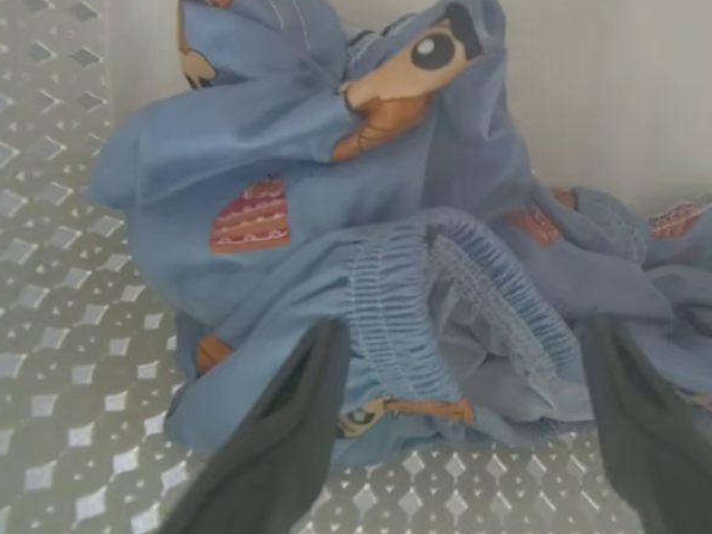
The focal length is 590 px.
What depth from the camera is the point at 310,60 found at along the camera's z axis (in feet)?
0.42

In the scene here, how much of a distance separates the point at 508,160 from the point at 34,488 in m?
0.12

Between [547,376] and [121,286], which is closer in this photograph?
[547,376]

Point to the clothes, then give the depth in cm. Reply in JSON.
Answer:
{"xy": [434, 229], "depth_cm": 10.3}

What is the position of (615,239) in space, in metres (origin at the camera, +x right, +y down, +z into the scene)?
(0.064, -0.006, 0.138)

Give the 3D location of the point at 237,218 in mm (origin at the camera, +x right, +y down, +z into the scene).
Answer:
(-24, -10, 126)

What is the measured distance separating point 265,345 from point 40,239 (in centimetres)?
6.8

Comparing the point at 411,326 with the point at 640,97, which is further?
the point at 640,97

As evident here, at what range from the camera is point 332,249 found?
0.11m

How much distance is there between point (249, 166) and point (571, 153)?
0.09m

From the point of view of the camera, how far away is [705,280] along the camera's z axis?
0.466 ft

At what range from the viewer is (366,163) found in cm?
11.3

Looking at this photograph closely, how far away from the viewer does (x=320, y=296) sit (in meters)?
0.11

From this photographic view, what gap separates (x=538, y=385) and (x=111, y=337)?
105 mm

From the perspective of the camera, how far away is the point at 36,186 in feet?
0.49

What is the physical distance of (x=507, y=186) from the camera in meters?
0.12

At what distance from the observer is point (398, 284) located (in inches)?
4.00

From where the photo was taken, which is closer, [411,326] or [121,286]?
[411,326]
